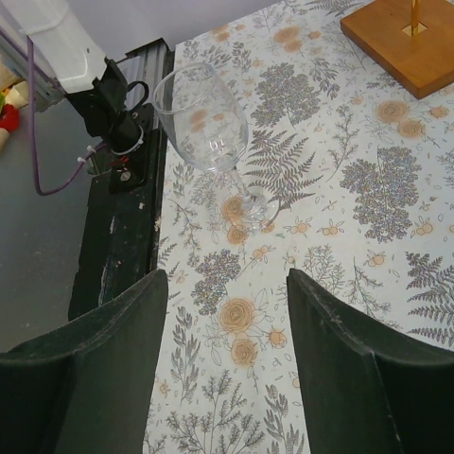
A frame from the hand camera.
Query: What lateral correction lines the TCP up with the patterned cloth at 403,193?
Result: right by 0.194 metres
Query: Tell me how much farther the gripper must advance to line up with the patterned cloth at 403,193.
Result: around 0.218 metres
